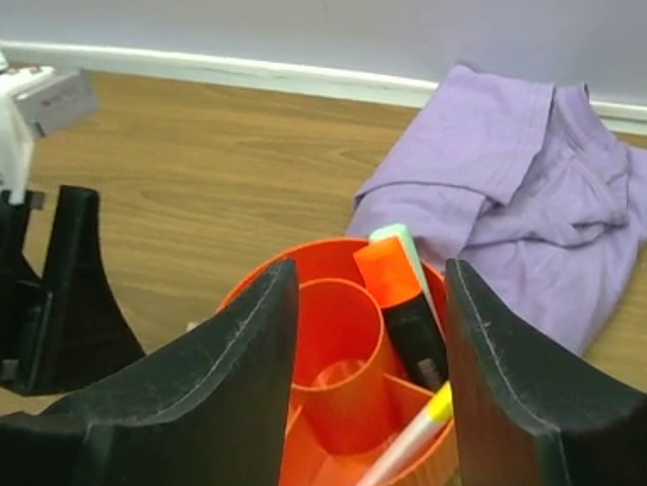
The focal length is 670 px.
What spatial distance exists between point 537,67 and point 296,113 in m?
0.221

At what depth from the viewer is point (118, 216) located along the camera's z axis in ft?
1.907

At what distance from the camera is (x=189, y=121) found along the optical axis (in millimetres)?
634

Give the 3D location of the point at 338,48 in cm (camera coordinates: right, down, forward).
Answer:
(1.5, -18.4, 62.2)

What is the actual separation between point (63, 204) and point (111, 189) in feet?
0.889

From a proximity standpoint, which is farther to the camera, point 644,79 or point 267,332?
point 644,79

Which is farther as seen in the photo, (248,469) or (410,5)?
(410,5)

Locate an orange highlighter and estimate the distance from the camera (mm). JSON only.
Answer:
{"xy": [393, 274], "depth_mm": 354}

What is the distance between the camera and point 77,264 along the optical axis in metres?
0.341

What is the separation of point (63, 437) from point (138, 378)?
3.9cm

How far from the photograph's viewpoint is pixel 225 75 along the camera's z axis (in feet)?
2.210

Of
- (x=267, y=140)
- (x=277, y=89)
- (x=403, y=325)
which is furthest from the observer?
(x=277, y=89)

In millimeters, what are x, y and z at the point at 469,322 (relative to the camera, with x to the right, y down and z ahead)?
(23, 12, 105)

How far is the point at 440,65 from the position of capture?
1.939 feet

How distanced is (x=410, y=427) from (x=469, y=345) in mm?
249

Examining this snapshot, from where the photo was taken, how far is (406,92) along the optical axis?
611 mm

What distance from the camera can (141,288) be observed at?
0.532 m

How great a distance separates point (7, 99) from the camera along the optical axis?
1.029 feet
